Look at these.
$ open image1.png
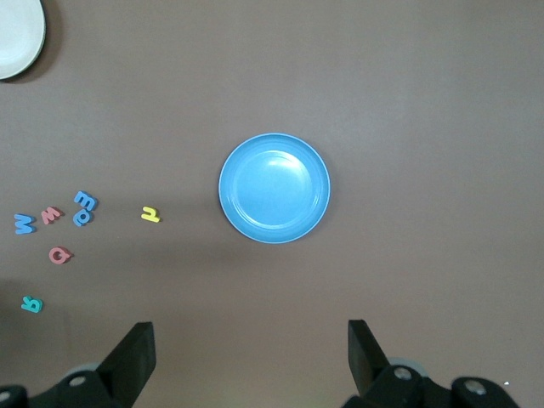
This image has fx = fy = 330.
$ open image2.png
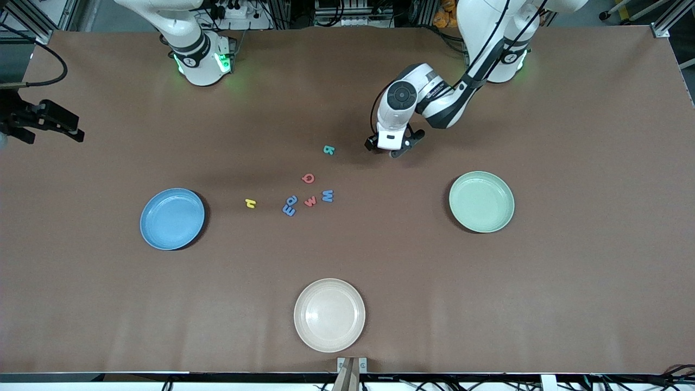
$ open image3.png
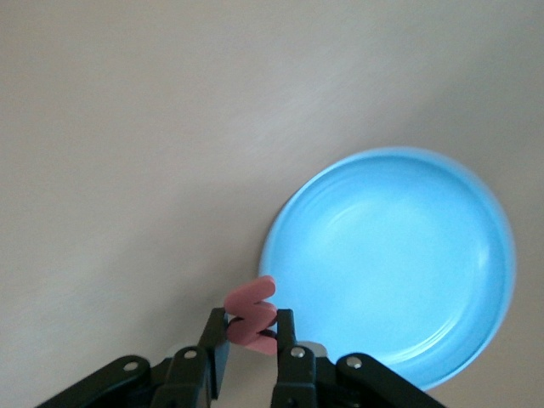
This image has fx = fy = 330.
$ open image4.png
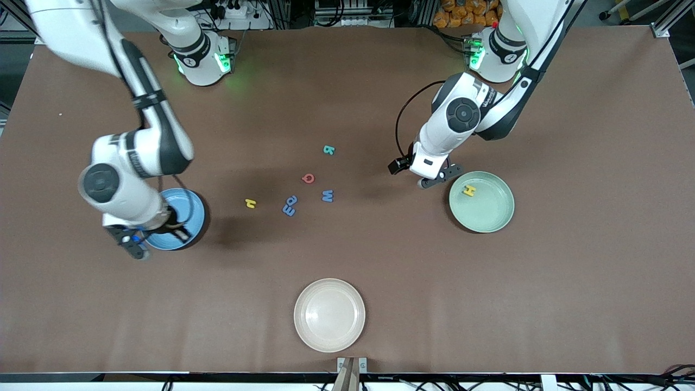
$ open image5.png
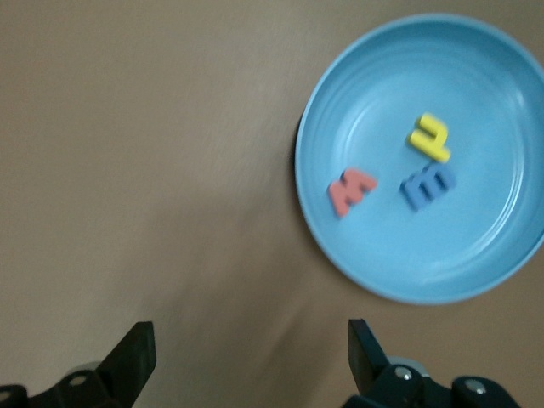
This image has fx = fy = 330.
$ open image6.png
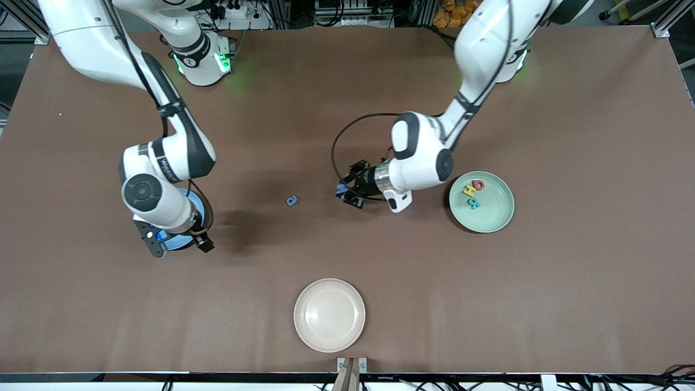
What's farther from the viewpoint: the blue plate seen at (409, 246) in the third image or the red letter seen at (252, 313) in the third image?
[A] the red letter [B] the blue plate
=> B
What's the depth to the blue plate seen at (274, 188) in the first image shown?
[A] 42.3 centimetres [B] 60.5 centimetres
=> B
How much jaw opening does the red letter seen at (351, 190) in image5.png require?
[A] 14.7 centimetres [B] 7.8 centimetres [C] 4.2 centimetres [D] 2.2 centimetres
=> D
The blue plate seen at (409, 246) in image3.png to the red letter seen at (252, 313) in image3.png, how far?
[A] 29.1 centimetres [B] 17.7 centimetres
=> B
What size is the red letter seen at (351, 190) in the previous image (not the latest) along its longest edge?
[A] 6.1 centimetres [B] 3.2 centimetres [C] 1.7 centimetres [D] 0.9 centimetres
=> B
